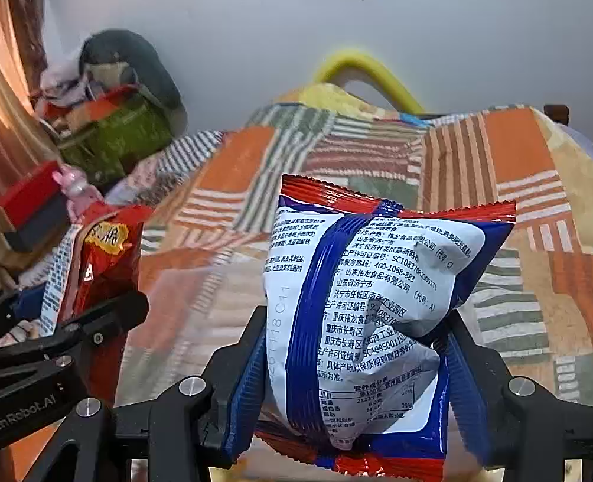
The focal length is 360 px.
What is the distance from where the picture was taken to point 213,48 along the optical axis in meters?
1.49

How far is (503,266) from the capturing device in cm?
32.0

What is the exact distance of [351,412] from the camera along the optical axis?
9.3 centimetres

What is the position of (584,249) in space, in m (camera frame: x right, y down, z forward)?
(0.340, 0.013, 0.337)

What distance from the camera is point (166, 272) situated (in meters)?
0.41

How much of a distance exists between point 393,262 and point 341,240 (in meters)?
0.02

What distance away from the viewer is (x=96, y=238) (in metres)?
0.16

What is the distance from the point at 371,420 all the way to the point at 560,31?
161.0cm

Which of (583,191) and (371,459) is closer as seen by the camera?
(371,459)

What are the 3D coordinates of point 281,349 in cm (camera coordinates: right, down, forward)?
(-0.5, 3.0, 9.8)

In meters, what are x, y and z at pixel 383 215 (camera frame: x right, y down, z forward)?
(0.027, -0.008, 0.113)

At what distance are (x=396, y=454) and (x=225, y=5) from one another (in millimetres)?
1696

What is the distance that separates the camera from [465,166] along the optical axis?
0.54 meters

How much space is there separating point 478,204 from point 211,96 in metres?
1.51

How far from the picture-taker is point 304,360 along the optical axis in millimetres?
93

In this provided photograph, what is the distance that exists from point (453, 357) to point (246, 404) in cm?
5.7

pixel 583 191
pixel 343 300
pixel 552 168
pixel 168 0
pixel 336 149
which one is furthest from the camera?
pixel 168 0

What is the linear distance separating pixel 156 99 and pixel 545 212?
1704 millimetres

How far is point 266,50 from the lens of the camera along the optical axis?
1443mm

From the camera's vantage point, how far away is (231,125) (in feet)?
5.69

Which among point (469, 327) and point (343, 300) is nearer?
point (343, 300)

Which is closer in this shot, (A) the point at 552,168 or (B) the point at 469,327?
(B) the point at 469,327

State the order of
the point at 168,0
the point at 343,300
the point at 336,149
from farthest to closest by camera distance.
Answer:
the point at 168,0 > the point at 336,149 > the point at 343,300
